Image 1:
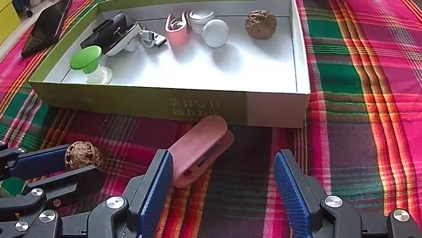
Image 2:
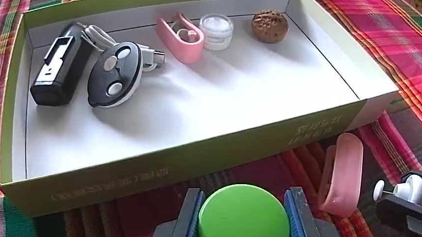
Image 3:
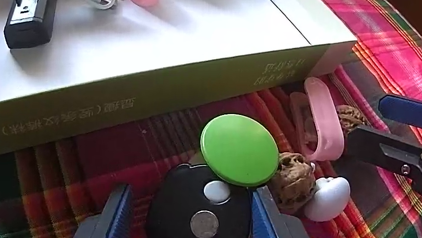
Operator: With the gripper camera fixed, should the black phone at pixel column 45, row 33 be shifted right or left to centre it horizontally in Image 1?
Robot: Right
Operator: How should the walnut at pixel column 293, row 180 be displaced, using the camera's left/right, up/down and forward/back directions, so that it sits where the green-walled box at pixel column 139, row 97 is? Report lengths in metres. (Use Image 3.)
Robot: Left 0.066 metres, up 0.035 metres, forward 0.012 metres
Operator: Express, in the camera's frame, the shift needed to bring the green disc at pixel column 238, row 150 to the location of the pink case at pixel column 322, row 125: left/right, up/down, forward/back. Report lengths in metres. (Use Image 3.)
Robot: Right 0.052 metres, up 0.008 metres, forward 0.033 metres
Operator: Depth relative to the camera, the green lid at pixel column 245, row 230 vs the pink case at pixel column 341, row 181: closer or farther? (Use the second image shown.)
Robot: Closer
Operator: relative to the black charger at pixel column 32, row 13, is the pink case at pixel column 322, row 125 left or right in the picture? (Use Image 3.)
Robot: Right
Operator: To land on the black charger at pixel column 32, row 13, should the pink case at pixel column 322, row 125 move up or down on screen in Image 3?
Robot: Up
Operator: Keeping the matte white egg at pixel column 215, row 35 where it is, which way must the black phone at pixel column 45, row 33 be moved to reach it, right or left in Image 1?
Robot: Right
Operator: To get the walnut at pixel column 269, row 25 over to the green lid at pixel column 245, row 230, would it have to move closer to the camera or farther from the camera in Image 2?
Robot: Closer
